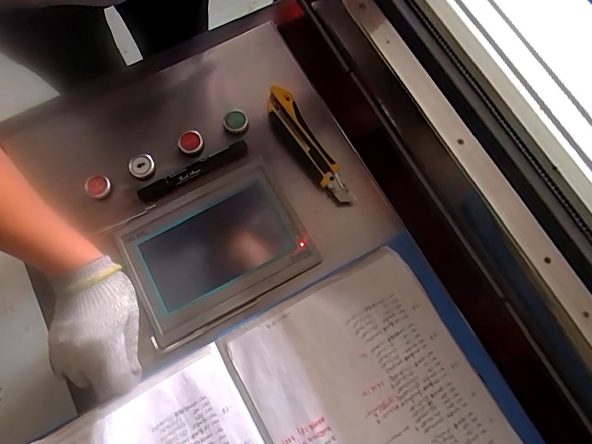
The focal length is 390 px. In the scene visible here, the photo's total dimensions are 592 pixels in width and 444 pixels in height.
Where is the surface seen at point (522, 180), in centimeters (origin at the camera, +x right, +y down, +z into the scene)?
(19.2, -3.6, 35.7)

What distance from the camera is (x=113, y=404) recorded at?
0.353 metres

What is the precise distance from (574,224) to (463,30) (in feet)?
0.636

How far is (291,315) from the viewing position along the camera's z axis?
0.408m

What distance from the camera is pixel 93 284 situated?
0.366 meters

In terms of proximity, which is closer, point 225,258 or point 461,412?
point 461,412

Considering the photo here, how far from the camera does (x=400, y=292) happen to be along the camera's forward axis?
41.1 cm

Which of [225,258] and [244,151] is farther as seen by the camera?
[225,258]

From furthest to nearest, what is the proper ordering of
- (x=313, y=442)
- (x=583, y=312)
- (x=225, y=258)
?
(x=225, y=258)
(x=313, y=442)
(x=583, y=312)

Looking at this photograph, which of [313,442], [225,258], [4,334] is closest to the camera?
[313,442]

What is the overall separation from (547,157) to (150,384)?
402mm

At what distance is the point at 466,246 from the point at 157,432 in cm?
35.1

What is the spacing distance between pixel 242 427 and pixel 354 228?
23.1cm

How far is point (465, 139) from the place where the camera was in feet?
1.196

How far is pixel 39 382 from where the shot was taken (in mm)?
984

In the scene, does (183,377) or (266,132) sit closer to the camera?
(183,377)

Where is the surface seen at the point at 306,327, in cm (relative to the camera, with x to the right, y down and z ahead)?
(1.0, 10.8, 40.6)

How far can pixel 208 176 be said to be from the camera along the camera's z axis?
0.441 metres

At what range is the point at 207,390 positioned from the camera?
1.237 feet

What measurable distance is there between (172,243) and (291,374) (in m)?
0.492

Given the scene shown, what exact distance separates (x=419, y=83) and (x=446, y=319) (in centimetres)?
23.3

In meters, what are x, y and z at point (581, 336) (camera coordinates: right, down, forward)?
(0.227, 0.092, 0.340)

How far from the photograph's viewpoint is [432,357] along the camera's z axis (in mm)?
409
